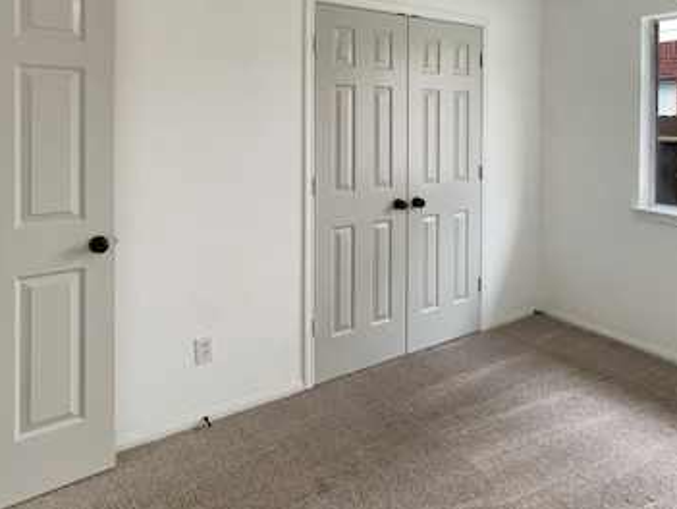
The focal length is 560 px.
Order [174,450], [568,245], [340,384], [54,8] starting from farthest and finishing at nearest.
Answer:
1. [568,245]
2. [340,384]
3. [174,450]
4. [54,8]

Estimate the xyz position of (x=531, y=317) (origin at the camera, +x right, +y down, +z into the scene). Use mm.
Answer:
(1431, 452, 4059)

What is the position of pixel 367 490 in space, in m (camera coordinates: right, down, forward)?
(0.13, 0.91, 2.34)

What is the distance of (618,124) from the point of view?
3374 millimetres

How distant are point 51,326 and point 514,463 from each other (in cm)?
194

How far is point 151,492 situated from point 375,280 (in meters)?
1.51

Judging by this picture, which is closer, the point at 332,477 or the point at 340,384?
the point at 332,477

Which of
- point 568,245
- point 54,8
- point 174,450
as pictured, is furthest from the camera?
point 568,245

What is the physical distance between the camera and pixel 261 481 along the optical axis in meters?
2.46

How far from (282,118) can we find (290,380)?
1387mm

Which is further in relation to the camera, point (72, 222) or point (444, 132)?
point (444, 132)

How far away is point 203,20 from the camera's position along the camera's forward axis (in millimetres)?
2593

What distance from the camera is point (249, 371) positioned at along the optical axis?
9.93 ft

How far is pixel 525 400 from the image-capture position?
2.94m

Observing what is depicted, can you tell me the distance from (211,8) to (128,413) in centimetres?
187

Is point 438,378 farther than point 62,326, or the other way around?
point 438,378

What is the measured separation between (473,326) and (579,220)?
41.5 inches

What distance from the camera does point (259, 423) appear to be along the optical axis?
290 centimetres

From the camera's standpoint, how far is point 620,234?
3.49 metres

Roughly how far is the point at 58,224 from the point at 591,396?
2626 millimetres

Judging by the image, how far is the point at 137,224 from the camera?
2606 mm

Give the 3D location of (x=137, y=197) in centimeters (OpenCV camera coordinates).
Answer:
(-86, -26, 258)

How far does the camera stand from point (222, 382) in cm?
296
